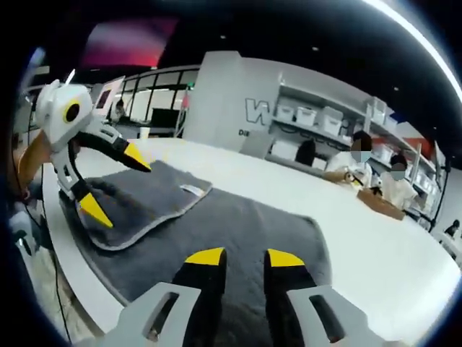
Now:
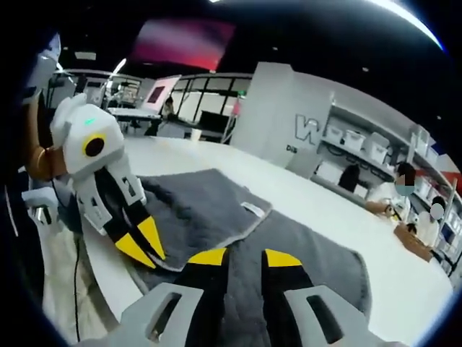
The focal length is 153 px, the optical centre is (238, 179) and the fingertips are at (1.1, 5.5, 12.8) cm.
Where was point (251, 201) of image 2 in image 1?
[191, 183]
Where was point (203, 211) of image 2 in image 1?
[141, 197]
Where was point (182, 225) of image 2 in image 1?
[122, 211]
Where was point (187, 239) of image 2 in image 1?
[126, 222]
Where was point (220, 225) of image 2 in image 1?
[156, 206]
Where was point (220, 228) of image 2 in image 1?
[155, 209]
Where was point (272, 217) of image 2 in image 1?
[212, 195]
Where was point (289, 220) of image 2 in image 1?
[230, 195]
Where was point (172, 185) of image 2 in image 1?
[115, 180]
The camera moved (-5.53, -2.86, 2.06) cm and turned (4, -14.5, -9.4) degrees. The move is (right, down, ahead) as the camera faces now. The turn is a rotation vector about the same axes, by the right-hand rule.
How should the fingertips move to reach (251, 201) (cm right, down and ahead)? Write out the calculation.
In image 1: (191, 183)
Lens distortion: too large to triangulate
Depth ≈ 36.4 cm
Right of the camera = (x - centre x) × depth / focal length = (251 - 238) × 36.4 / 153 = 3.1 cm
Down from the camera = (y - centre y) × depth / focal length = (201 - 179) × 36.4 / 153 = 5.2 cm
Offset = (right, down, depth) - fingertips = (3.1, 5.2, 36.4) - (1.1, 5.5, 12.8) = (2.0, -0.3, 23.6) cm
Would the fingertips close on that exact spot? no
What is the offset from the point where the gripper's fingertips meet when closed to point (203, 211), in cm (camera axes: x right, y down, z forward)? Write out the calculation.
In image 1: (141, 197)
Lens distortion: too large to triangulate
Depth ≈ 25.5 cm
Right of the camera ≈ -6.1 cm
Down from the camera ≈ 5.5 cm
Offset = (right, down, depth) - fingertips = (-6.1, 5.5, 25.5) - (1.1, 5.5, 12.8) = (-7.2, 0.0, 12.7) cm
Would the fingertips close on that exact spot? no
